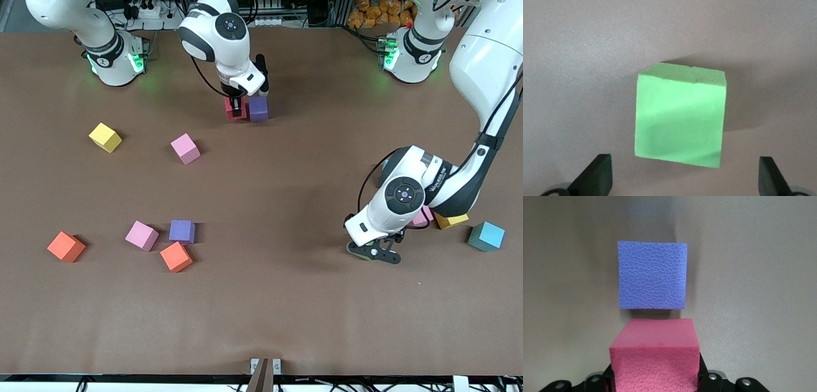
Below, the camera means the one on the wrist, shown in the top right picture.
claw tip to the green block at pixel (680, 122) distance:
3.1 cm
